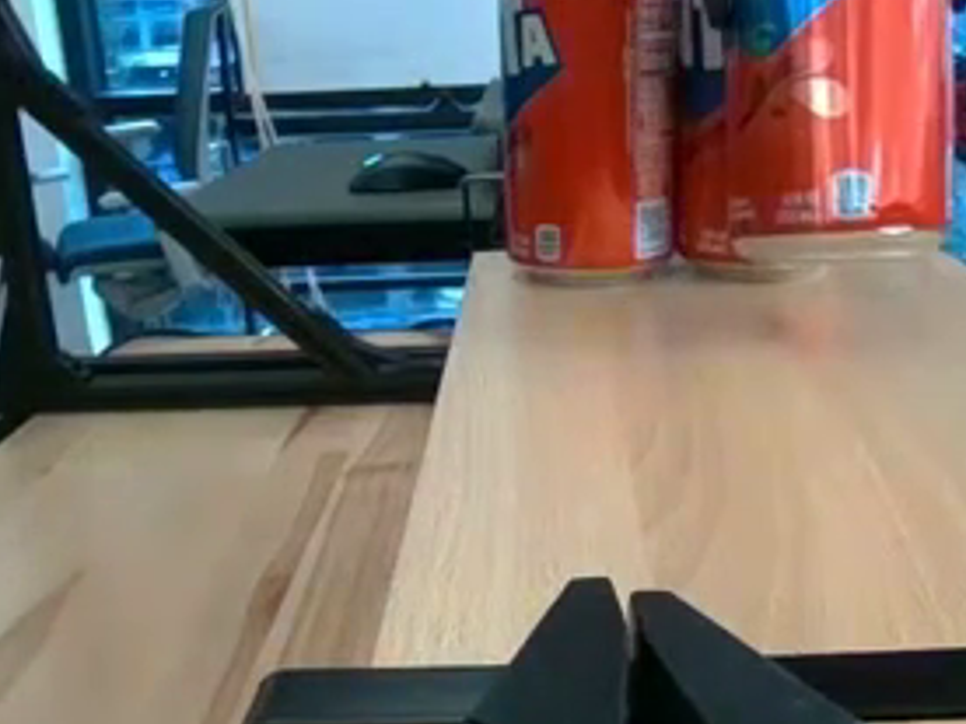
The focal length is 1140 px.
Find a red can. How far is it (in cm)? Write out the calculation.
Pixel: (841, 54)
Endpoints: (736, 31), (950, 31)
Apparent size = 950 − 736 = 214 px
Real size ≈ 6.0 cm
Distance = focal length × real size ÷ apparent size = 1140 × 6.0 ÷ 214 = 32.0 cm
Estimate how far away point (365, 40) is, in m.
3.265
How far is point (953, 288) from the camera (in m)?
0.401
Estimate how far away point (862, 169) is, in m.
0.321
